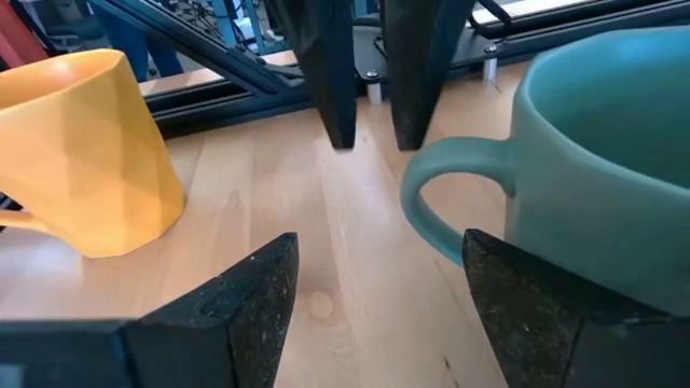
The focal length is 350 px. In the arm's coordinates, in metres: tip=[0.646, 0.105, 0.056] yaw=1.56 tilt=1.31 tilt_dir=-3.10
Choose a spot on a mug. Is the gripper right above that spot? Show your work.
Mug: pixel (90, 178)
Where the gripper would land: (397, 350)
Gap right in the picture ≈ -0.141 m
Gap up in the picture ≈ 0.069 m
Picture right, in the arm's axes = (cos(yaw), sin(yaw)) = (cos(1.56), sin(1.56)) = (0.011, 1.000)
Picture up, in the arm's axes = (-sin(yaw), cos(yaw)) = (-1.000, 0.011)
Move = gap right × picture right + gap up × picture up = -0.141 × (0.011, 1.000) + 0.069 × (-1.000, 0.011) = (-0.071, -0.140) m
New position = tip + move = (0.646, 0.105) + (-0.071, -0.140) = (0.575, -0.035) m
Length of the move = √((-0.071)² + (-0.140)²) = 0.157 m
Lined up (within 0.02 m)? 0.157 ≥ 0.02, so no
